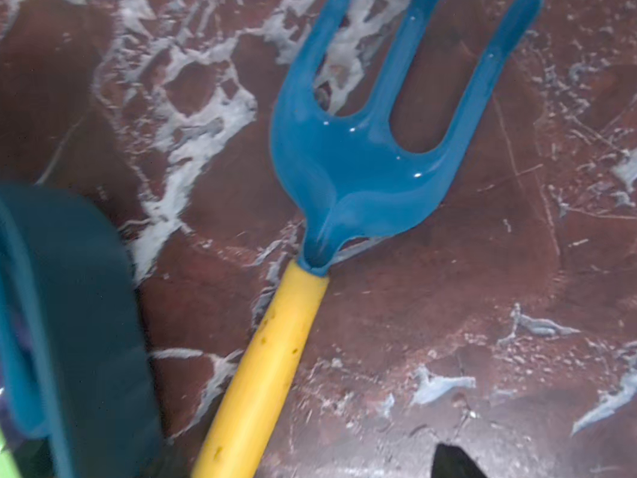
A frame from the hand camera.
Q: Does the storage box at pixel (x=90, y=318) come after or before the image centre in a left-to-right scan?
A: Before.
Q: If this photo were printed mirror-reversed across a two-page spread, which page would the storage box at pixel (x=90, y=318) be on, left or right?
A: Right.
